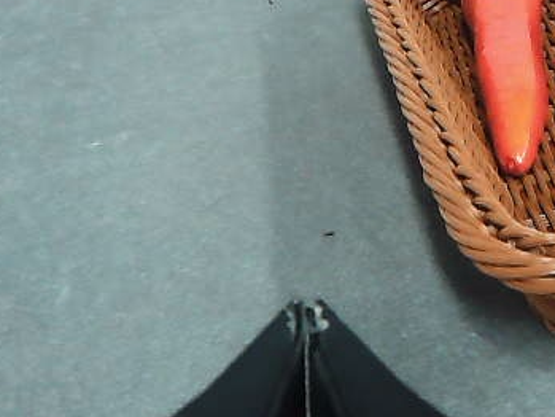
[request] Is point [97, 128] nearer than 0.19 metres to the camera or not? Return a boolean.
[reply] false
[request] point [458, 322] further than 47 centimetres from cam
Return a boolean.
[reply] false
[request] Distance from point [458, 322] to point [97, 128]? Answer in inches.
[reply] 9.6 inches
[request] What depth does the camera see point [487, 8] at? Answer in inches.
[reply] 12.6 inches
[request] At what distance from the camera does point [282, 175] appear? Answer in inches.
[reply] 13.2 inches
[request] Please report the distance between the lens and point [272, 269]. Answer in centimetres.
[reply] 29.1 centimetres
